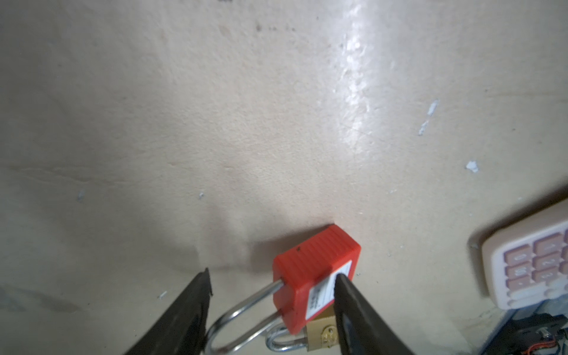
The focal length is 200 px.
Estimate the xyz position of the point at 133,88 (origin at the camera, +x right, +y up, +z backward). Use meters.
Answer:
(-0.052, 0.029, -0.074)

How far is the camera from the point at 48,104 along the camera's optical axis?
73 mm

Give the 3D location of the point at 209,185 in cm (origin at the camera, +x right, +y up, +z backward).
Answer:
(-3.1, -0.7, -9.8)

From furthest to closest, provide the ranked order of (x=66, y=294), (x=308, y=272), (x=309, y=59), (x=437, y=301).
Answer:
(x=437, y=301) → (x=66, y=294) → (x=308, y=272) → (x=309, y=59)

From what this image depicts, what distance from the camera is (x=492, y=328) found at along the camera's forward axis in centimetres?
23.9

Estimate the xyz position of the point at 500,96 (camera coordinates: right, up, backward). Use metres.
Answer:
(0.111, 0.034, -0.096)

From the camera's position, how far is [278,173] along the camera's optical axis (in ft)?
0.33

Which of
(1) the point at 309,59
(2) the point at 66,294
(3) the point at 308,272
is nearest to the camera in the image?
(1) the point at 309,59

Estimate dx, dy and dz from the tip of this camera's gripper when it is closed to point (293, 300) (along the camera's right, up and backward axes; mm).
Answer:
(11, -8, -3)

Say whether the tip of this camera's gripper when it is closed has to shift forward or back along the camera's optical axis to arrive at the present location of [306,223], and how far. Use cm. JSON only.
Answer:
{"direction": "forward", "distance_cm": 2.4}

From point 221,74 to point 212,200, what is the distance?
0.183 ft

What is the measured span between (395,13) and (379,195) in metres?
0.08

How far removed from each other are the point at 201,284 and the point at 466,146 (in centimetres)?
15.0

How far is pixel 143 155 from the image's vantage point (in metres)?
0.09

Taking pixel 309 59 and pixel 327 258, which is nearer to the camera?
pixel 309 59

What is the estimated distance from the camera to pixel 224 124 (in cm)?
8.5

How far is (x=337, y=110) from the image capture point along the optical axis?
0.290ft

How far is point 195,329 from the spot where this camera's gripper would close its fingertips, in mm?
35

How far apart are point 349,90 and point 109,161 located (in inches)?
4.22

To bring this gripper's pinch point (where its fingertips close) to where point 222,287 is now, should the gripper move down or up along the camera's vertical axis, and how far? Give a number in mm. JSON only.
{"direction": "down", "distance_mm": 23}

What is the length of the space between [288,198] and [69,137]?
0.320ft

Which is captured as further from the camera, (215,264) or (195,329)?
(215,264)

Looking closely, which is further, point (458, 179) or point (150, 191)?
point (458, 179)

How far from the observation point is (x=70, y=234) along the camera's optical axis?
101 mm

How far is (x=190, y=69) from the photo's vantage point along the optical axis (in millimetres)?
74

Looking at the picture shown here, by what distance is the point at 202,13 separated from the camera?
67 millimetres

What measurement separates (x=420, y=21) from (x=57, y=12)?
0.412ft
